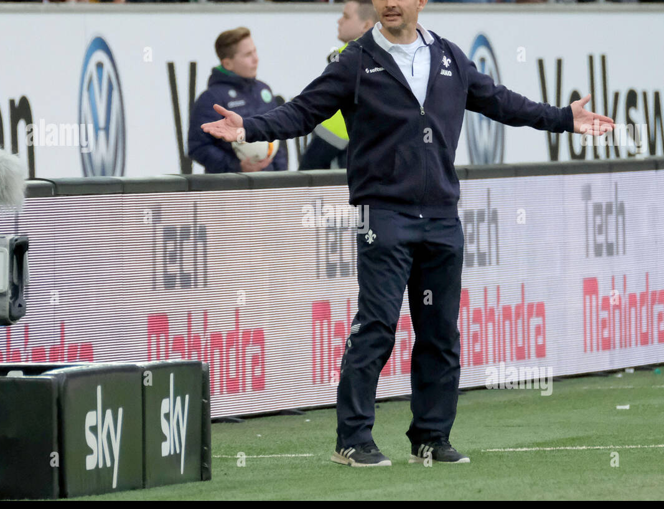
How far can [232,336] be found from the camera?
9.54 metres

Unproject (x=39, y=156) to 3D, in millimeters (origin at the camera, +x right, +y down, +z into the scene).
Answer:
(-2018, -674, 11298)

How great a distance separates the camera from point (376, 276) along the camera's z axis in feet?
22.6

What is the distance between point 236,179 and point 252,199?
0.54 ft

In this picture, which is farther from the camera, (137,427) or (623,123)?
(623,123)

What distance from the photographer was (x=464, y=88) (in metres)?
7.12

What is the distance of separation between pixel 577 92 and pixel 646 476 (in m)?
8.27

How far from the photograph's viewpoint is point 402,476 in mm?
6610

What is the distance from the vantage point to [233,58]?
1108 centimetres

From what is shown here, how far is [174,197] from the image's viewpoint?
9328mm

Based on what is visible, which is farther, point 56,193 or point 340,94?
point 56,193

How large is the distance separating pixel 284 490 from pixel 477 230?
4781 millimetres

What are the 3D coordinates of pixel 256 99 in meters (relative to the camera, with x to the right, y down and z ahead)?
(-0.51, -1.06, 11.19)

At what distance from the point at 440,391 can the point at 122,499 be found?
1690 mm

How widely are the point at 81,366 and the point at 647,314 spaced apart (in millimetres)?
6388

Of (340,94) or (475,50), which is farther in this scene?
(475,50)

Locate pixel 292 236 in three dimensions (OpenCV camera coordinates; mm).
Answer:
(-237, -109, 9891)

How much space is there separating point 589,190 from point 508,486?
5589 mm

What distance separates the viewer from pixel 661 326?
470 inches

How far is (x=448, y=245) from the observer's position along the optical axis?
699 centimetres

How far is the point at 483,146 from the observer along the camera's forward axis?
14055mm
